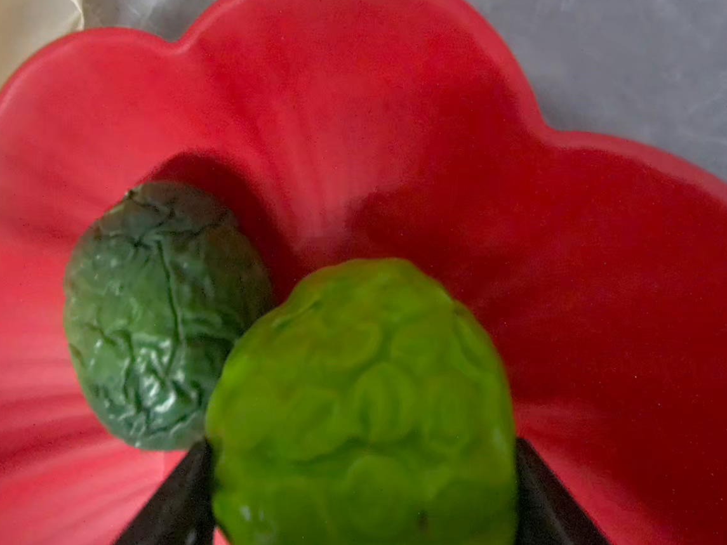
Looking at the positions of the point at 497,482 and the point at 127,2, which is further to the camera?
the point at 127,2

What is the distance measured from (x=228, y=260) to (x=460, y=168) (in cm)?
6.4

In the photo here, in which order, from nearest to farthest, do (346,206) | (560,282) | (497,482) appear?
(497,482), (560,282), (346,206)

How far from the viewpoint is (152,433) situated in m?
0.110

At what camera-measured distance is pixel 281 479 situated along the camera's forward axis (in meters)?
0.080

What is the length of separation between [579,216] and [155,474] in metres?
0.178

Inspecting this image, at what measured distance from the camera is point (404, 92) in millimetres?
101

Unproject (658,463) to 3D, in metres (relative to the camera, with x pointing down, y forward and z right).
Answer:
(0.040, 0.103, 0.066)

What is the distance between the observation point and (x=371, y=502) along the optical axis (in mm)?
78

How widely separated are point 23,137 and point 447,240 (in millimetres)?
126

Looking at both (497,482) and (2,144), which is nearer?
(497,482)

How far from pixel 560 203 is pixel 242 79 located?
8.3 centimetres

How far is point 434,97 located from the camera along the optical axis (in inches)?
3.83

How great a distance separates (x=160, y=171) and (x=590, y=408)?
140 millimetres

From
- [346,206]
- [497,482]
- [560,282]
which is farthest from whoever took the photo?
[346,206]

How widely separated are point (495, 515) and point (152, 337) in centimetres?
8.1

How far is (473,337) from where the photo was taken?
0.092 metres

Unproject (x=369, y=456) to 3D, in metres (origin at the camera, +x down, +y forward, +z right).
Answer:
(0.030, 0.079, 0.001)

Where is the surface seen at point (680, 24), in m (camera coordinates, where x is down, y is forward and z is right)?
(-0.062, 0.109, 0.085)

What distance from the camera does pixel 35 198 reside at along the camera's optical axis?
12.8 centimetres

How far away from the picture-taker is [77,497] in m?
0.169

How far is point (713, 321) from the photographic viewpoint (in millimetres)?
88

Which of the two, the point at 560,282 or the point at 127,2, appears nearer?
the point at 560,282
